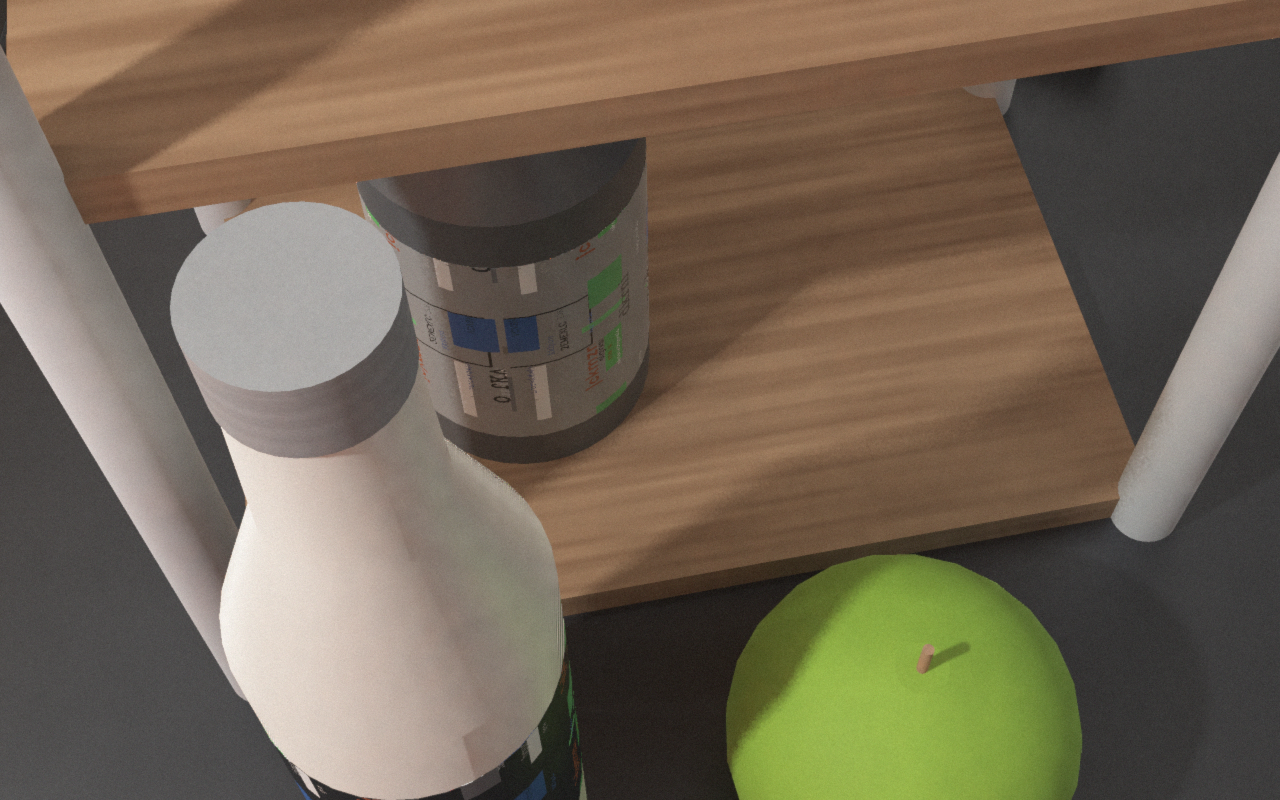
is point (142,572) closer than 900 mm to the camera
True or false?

true

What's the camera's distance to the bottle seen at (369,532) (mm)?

241

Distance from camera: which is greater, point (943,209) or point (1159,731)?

point (943,209)

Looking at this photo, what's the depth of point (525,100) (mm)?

271

